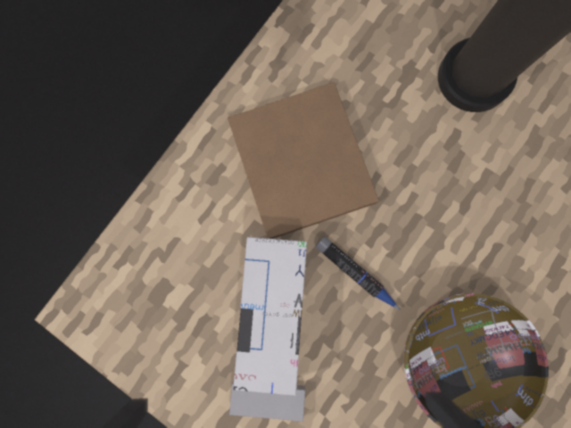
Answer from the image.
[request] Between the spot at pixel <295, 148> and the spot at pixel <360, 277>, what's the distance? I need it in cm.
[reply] 17 cm
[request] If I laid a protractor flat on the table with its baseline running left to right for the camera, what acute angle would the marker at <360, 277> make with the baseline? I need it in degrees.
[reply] 41°
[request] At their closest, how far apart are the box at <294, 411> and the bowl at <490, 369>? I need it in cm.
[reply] 11 cm
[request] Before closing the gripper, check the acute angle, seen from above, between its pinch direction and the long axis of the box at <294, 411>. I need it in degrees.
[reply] 5°
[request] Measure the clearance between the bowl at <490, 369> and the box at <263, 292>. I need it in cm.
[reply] 11 cm
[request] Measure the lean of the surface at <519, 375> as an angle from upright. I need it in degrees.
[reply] 44°
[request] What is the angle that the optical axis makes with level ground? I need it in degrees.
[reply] 82°
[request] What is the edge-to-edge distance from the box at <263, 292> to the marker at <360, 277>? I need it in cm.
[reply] 1 cm
